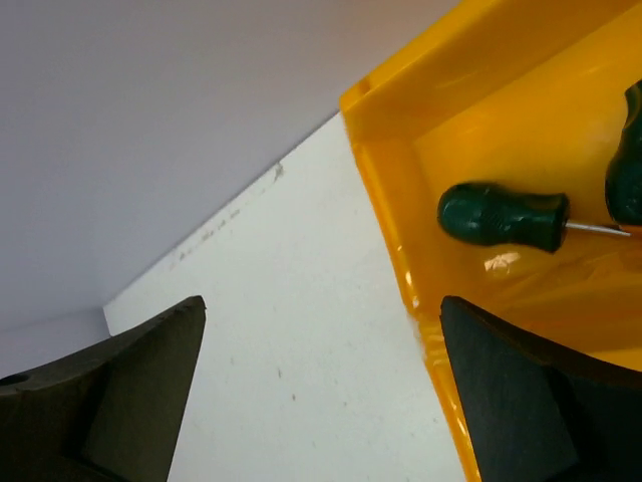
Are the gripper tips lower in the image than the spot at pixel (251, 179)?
Yes

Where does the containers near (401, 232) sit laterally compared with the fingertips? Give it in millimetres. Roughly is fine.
Right: 45 mm

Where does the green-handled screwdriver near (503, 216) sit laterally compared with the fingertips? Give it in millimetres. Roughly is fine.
Right: 87 mm

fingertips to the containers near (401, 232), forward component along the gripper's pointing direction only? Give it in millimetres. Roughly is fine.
70 mm

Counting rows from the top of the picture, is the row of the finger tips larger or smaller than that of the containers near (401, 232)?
Larger

